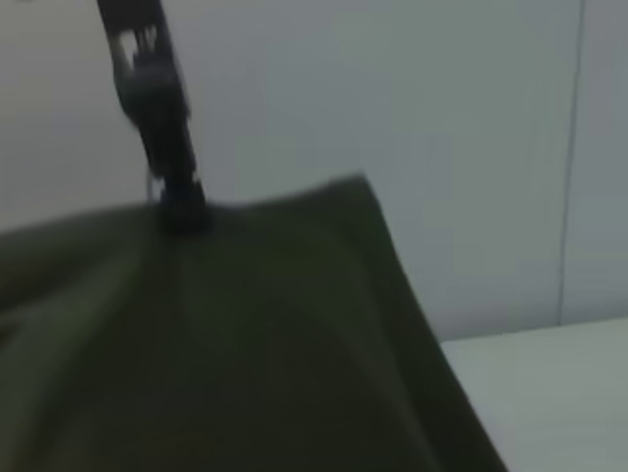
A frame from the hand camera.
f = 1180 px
how far is it pixel 452,32 to pixel 298,93
Use m. Number only. 0.14
how far is it pixel 513,237 to pixel 310,161
Use m. Number only. 0.21
how far is it pixel 533,83 to pixel 200,104
Use m. Number only. 0.30
